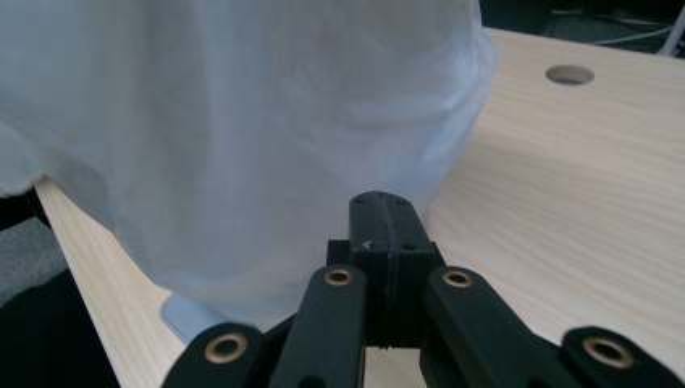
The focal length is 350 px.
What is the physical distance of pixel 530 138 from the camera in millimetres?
332

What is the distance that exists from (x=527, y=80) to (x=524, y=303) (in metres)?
0.280

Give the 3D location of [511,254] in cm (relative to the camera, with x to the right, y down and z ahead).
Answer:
(12.2, 4.4, 25.3)

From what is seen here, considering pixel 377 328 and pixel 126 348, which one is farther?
pixel 126 348

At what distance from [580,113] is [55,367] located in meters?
0.555

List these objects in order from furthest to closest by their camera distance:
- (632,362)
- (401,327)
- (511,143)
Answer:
1. (511,143)
2. (401,327)
3. (632,362)

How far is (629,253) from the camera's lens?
0.786ft

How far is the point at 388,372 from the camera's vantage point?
8.60 inches

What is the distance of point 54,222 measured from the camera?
0.351 metres

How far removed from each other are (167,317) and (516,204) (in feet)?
0.921

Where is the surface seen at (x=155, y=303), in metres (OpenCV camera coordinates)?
(-0.141, 0.083, 0.265)

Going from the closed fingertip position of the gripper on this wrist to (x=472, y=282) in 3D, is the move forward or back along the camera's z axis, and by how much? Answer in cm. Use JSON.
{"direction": "back", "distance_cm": 4.1}

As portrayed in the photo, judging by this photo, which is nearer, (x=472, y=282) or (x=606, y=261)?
(x=472, y=282)

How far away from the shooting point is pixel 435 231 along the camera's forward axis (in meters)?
0.275

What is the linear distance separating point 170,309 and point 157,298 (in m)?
0.019

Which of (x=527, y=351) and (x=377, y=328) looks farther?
(x=377, y=328)

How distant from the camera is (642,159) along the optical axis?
0.295m

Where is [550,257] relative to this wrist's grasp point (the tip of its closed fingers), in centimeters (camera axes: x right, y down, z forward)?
(13.8, 3.9, 13.4)

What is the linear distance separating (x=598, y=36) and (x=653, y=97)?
7.976 feet

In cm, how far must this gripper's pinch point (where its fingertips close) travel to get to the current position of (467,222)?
18.9

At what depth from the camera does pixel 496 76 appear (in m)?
0.414

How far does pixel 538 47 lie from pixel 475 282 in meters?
0.484

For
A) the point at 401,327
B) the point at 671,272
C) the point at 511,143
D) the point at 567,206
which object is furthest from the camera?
the point at 511,143

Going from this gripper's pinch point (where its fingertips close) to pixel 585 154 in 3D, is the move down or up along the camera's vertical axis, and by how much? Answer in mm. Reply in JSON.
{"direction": "up", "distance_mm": 41}

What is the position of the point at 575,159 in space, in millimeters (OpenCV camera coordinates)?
(206, -30, 306)

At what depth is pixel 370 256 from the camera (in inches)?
3.13

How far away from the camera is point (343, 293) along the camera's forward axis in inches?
2.66
